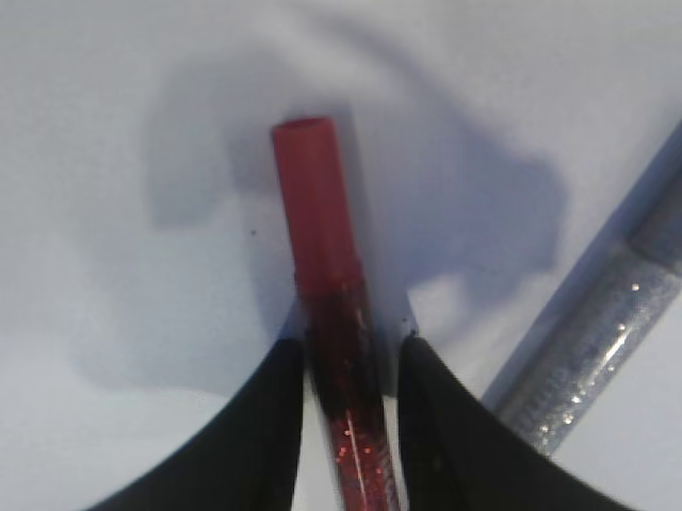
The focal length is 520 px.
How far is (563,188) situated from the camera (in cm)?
10.8

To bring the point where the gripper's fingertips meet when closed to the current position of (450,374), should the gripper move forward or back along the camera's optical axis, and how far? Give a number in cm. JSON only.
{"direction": "back", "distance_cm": 2.1}

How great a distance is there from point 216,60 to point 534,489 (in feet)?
0.269

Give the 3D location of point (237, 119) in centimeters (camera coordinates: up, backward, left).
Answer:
(2.2, -9.7, 1.9)

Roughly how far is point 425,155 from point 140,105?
0.054 m

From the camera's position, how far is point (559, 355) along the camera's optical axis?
118 mm

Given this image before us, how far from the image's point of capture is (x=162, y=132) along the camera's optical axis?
0.097 metres

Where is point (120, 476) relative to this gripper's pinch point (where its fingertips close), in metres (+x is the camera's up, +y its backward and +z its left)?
(-0.025, -0.005, 0.055)

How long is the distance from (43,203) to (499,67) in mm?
89

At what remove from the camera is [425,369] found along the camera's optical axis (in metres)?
0.101

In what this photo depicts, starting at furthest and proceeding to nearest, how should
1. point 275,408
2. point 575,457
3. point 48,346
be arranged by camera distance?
point 575,457 > point 48,346 > point 275,408

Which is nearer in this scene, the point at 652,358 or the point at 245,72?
the point at 245,72

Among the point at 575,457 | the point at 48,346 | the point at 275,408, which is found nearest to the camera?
the point at 275,408

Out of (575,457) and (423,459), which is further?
(575,457)

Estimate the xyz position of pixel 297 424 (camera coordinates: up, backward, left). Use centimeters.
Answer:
(-3.8, -10.7, 0.9)

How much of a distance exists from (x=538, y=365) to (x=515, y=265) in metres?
0.026

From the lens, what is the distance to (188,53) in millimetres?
92

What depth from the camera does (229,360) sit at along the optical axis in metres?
0.116

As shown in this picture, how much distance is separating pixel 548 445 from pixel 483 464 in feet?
0.205

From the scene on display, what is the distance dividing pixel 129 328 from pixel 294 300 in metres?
0.035

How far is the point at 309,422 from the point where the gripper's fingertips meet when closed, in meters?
0.016

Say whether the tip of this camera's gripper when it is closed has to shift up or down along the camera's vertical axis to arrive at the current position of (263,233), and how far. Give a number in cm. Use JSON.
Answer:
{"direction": "up", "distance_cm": 3.3}

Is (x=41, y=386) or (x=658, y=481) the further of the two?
(x=658, y=481)

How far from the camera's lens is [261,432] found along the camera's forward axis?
8.0 centimetres

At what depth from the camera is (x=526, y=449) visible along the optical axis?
0.076 meters

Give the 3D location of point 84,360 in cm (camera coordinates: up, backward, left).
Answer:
(-2.6, -11.3, 5.5)

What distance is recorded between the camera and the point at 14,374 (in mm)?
112
